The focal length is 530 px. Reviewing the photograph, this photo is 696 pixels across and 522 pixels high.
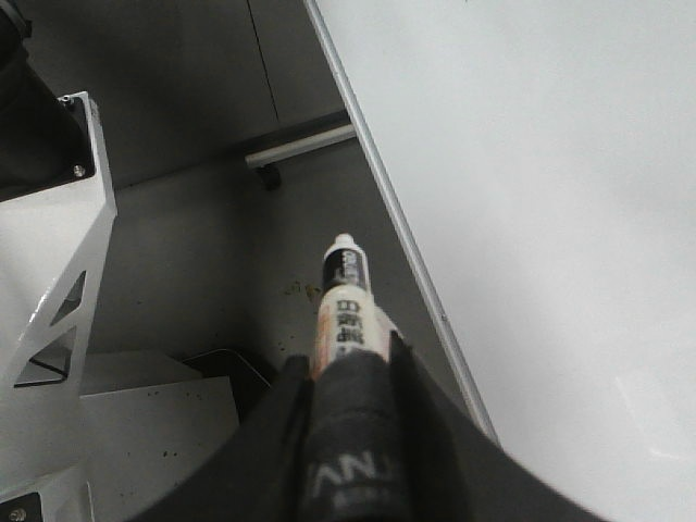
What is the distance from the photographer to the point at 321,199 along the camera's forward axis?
1246 mm

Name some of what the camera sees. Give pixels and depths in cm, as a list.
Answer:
- strip [402, 234]: 49.5 cm
- marker [346, 305]: 13.0 cm

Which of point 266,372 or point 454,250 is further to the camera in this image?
point 266,372

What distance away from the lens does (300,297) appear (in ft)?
3.819

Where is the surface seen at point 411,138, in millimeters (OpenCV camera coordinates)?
(61, -99, 484)

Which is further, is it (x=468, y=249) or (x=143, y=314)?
(x=143, y=314)

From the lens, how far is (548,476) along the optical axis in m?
0.382

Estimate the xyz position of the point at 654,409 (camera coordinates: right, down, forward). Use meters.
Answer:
(0.182, 0.095, 0.318)

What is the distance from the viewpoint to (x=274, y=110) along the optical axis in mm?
1163

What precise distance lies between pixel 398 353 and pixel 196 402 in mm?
762

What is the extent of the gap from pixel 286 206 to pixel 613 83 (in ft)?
3.160

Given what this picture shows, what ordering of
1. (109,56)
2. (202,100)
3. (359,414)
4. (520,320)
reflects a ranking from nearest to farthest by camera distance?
(359,414), (520,320), (109,56), (202,100)

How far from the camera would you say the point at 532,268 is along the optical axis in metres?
0.385

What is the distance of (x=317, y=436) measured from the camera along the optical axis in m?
0.080

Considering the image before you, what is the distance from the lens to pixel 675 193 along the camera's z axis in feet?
1.000

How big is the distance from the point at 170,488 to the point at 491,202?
0.516 m

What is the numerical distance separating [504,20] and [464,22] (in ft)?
0.126

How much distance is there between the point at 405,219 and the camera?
1.639 feet
